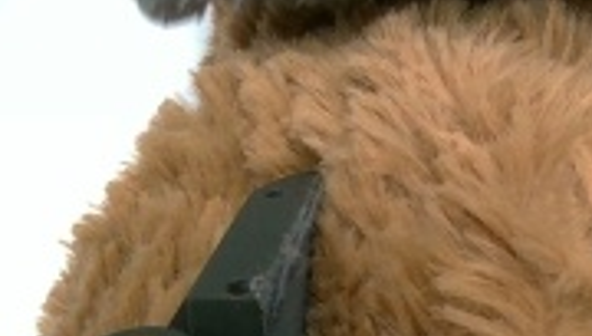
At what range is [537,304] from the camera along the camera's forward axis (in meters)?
0.081

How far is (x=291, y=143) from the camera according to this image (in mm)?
137

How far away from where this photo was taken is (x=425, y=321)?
0.086 metres

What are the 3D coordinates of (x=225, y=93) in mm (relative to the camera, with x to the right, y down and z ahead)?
(-15, -17, 167)

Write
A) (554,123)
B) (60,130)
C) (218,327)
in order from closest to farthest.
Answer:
(218,327) → (554,123) → (60,130)

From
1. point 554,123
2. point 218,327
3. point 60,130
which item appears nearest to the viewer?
point 218,327

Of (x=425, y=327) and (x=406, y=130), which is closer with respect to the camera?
(x=425, y=327)

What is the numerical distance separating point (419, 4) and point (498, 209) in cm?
8.2

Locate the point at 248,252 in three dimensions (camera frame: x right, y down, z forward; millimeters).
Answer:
(-5, 10, 87)

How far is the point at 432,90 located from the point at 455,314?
5.1cm

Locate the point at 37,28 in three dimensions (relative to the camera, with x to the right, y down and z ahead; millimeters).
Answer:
(-93, -52, 287)

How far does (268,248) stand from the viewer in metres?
0.088

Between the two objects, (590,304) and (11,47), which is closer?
(590,304)

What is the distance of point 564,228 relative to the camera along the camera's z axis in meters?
0.087

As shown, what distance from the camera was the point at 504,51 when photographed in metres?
0.135

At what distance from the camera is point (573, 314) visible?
0.079 metres

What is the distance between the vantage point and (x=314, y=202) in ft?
0.353

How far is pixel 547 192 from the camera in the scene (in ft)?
0.303

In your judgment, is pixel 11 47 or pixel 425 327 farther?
pixel 11 47

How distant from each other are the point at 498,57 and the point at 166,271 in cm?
7.1

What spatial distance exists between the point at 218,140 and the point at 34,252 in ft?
0.329

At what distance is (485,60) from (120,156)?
149mm
